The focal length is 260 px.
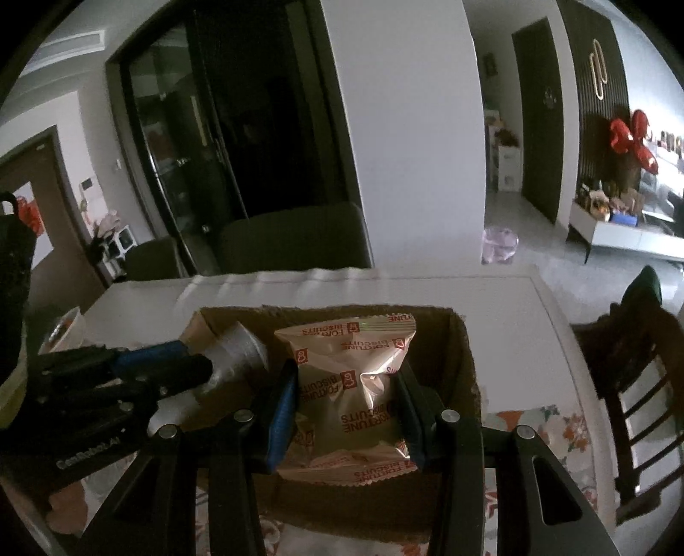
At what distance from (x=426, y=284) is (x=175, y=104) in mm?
1739

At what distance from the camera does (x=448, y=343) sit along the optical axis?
18.1 cm

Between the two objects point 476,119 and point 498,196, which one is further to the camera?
point 498,196

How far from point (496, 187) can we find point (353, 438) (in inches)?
135.79

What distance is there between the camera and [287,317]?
0.677 ft

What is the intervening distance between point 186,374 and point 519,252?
7.033 feet

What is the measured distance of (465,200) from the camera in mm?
1085

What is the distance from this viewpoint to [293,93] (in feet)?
3.351

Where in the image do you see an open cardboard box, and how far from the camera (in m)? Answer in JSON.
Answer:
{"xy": [460, 359], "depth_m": 0.156}

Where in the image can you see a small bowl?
[64, 329]

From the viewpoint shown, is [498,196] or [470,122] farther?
[498,196]

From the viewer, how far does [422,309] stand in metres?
0.181

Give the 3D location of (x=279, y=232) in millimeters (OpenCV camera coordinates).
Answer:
(-149, -137, 562)

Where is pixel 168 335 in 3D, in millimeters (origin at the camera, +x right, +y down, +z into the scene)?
(-374, 85, 458)

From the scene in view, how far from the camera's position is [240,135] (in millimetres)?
1173

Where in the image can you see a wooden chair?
(641, 385)

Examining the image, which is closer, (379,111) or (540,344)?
(540,344)

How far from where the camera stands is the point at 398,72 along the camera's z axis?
0.769 m

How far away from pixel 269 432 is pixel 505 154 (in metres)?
3.425

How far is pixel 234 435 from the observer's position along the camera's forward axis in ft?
0.223
